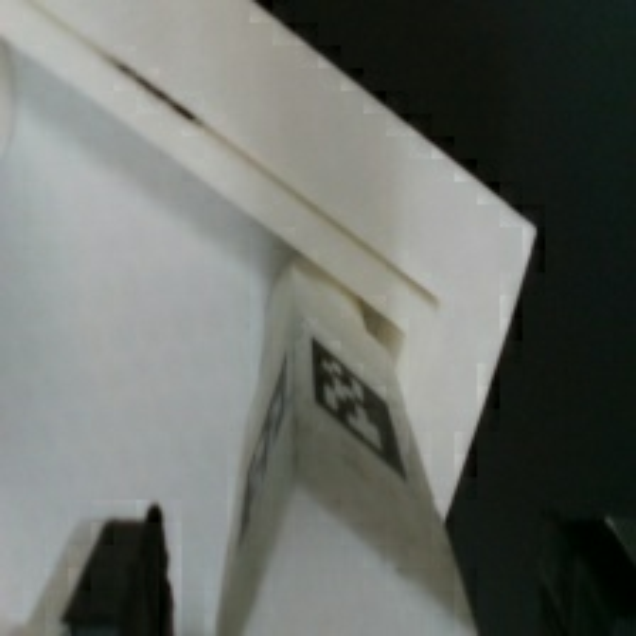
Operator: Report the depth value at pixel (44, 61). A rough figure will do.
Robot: 4 in
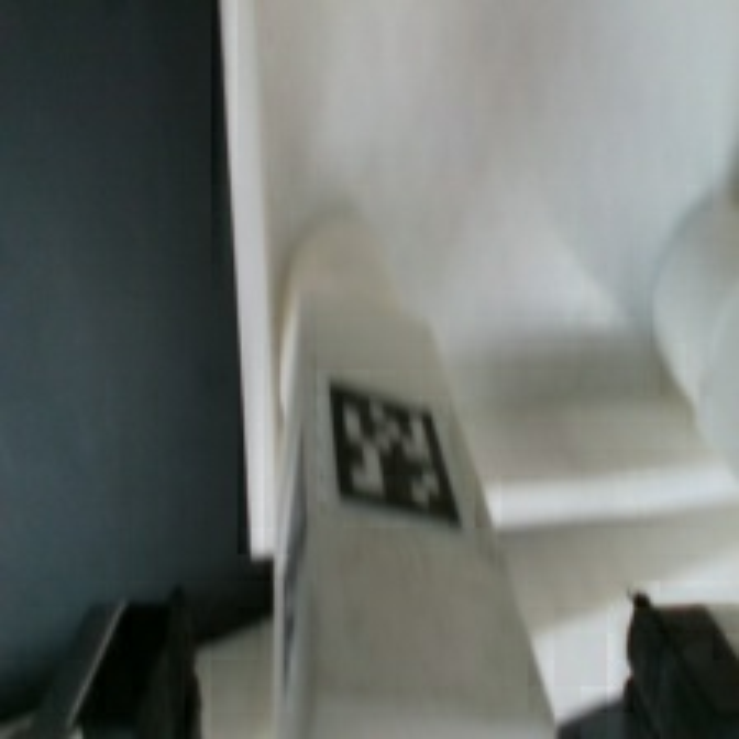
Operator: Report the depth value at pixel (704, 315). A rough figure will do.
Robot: 6 in
